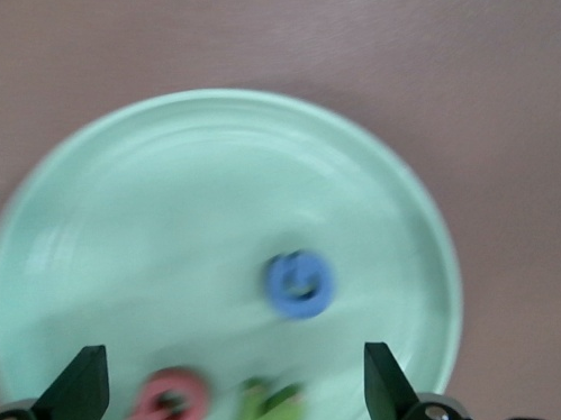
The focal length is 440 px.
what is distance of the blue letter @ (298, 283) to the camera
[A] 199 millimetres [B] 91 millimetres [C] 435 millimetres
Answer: A
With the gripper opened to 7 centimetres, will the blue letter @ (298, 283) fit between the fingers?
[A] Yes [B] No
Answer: A
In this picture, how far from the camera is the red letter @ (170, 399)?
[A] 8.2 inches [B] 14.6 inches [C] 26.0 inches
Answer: A
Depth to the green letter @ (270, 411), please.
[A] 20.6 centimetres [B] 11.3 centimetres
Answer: A
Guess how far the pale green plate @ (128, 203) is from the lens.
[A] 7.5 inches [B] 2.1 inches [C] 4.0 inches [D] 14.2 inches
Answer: A
